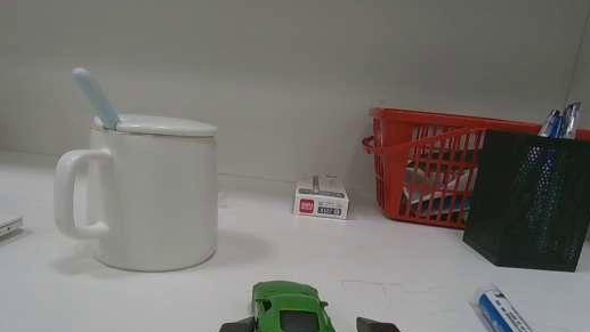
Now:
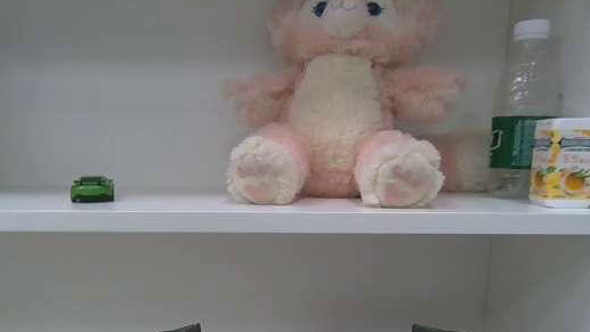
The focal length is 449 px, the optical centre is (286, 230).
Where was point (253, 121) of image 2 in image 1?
out of view
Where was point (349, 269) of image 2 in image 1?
[426, 21]
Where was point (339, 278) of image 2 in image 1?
[413, 31]
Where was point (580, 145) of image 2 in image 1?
out of view
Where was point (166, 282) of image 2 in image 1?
[229, 22]
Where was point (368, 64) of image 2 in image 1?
out of view
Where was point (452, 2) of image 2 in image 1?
out of view
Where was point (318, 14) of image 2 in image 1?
out of view
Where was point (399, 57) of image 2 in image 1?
out of view
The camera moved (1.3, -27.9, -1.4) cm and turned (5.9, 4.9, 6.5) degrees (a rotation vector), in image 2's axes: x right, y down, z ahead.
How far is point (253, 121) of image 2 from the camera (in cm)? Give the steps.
Same point in image 1: out of view, so can't triangulate
Depth by eye ≈ 49.0 cm
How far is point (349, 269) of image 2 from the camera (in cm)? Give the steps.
Same point in image 1: (426, 21)
Lens distortion: small
Without the rotation = (426, 21) rotated by (-5.9, -4.9, -6.5) degrees = (360, 67)
Parallax in y = 67 - 269 = -202 px
Pixels from centre = 67 - 230 = -163 px
Depth = (focal length · move down - pixels from centre · move ahead) / parallax = (449 · (-27.9) - (-163) · (-1.4)) / (-202) = (-12527.1 - 228.2) / (-202) = -12755.3 / (-202) = 63.1 cm
